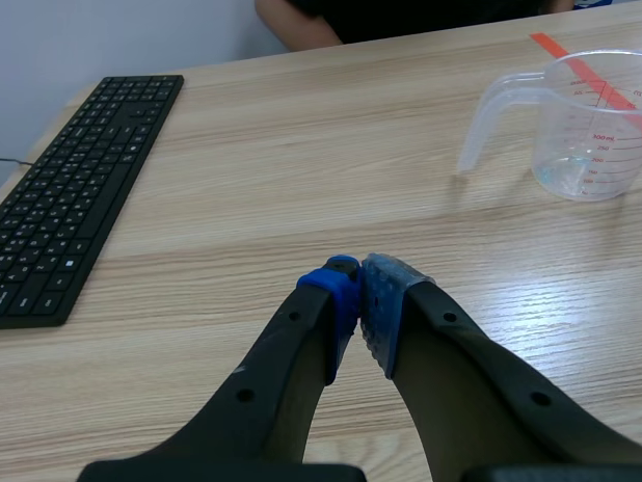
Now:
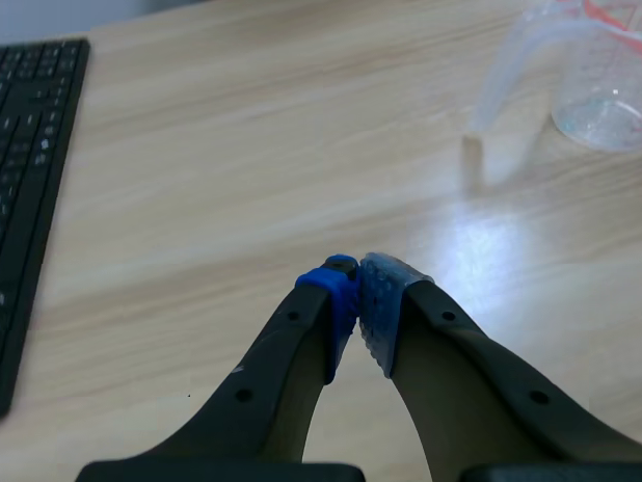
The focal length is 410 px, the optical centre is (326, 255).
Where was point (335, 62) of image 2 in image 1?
[366, 109]
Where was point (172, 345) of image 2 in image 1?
[186, 296]
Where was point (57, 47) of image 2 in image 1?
[159, 80]
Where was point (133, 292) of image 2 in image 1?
[168, 257]
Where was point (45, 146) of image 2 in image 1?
[133, 150]
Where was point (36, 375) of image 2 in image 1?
[89, 302]
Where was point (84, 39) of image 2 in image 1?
[180, 77]
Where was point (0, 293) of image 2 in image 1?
[79, 244]
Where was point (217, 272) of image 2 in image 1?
[232, 252]
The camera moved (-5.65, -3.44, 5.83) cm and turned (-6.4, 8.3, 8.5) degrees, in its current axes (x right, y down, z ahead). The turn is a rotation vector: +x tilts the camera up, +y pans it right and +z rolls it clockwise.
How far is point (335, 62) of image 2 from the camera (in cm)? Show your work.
Same point in image 1: (366, 109)
Lens distortion: small
Without the rotation = (366, 109) rotated by (6.4, -8.3, -8.5) degrees = (281, 55)
Shift in x = 281 − 335 = -54 px
Pixels from centre = 281 − 326 = -45 px
Depth = (focal length × move right − pixels from centre × move ahead) / shift = (410 × (-5.65) − (-45) × 5.83) / (-54) = (-2316.5 − (-262.35)) / (-54) = -2054.15 / (-54) = 38.0 cm
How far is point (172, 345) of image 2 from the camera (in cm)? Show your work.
Same point in image 1: (186, 296)
Lens distortion: small
Without the rotation = (186, 296) rotated by (6.4, -8.3, -8.5) degrees = (122, 277)
Shift in y = 277 − 345 = -68 px
Pixels from centre = 277 − 255 = 22 px
Depth = (focal length × move down − pixels from centre × move ahead) / shift = (410 × (-3.44) − 22 × 5.83) / (-68) = (-1410.4 − 128.26) / (-68) = -1538.66 / (-68) = 22.6 cm
